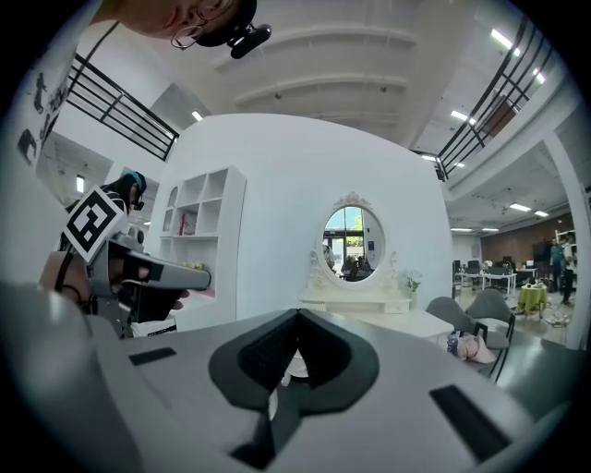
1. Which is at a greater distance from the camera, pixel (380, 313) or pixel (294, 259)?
pixel (294, 259)
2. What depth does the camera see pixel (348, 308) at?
873 millimetres
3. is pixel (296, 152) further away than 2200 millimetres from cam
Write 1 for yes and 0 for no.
0
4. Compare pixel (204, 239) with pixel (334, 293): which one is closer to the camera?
pixel (334, 293)
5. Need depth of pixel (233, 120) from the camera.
1630 millimetres
